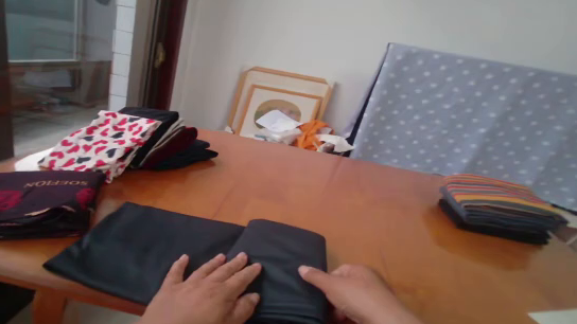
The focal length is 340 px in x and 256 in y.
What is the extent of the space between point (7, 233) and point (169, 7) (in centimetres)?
135.9

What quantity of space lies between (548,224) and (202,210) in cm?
68.6

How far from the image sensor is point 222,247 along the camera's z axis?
1.639ft

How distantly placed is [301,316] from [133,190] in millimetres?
431

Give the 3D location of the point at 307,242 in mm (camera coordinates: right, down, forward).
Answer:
(26, 158, 517)

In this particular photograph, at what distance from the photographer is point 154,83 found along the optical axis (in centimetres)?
153.0

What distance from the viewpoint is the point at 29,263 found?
411 mm

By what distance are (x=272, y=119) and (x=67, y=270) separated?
4.605 feet

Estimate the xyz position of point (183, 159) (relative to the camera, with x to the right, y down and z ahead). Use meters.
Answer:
(-0.256, -0.010, 0.801)

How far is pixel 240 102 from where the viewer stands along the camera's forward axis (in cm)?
178.4

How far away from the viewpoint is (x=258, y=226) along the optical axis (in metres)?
0.544

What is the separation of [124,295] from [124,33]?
1.558m

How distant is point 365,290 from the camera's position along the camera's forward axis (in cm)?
36.6

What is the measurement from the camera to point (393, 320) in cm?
33.7

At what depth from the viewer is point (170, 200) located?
0.616 meters

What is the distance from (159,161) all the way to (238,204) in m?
0.257

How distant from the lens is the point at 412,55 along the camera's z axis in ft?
4.728

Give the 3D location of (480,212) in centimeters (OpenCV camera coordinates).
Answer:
(39.2, 13.6, 73.7)
